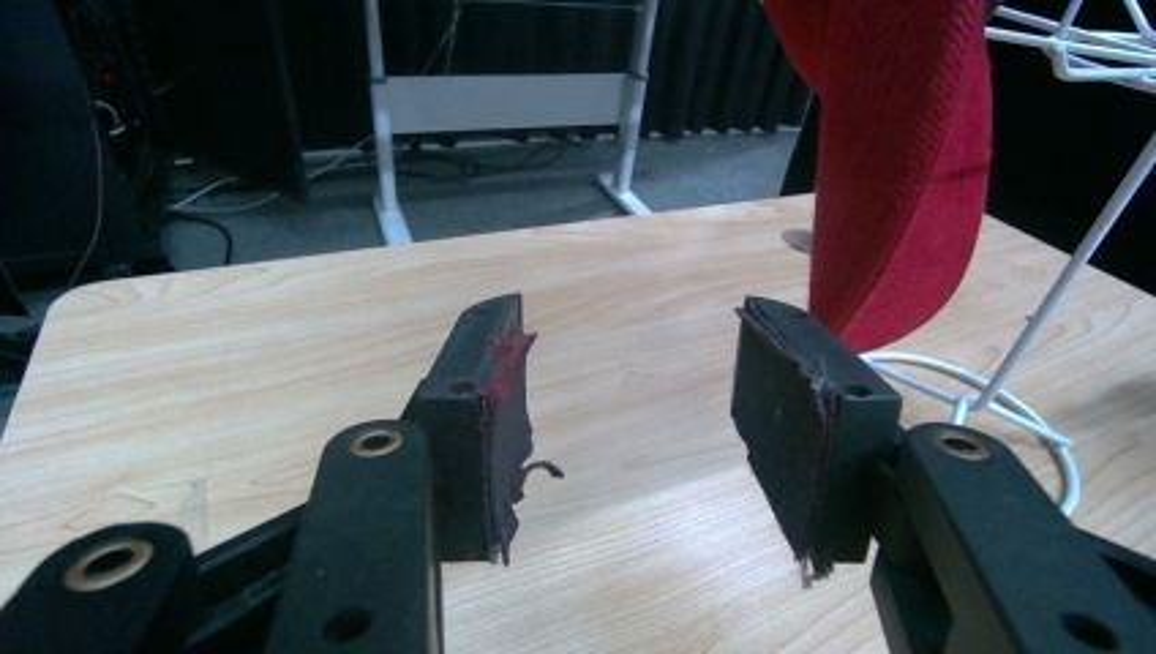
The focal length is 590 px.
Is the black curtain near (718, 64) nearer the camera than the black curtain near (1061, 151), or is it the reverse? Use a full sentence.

Of the black curtain near (718, 64) and the black curtain near (1061, 151), nearest the camera position is the black curtain near (1061, 151).

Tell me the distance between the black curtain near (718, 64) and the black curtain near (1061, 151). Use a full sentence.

The black curtain near (718, 64) and the black curtain near (1061, 151) sit about 148.2 centimeters from each other.

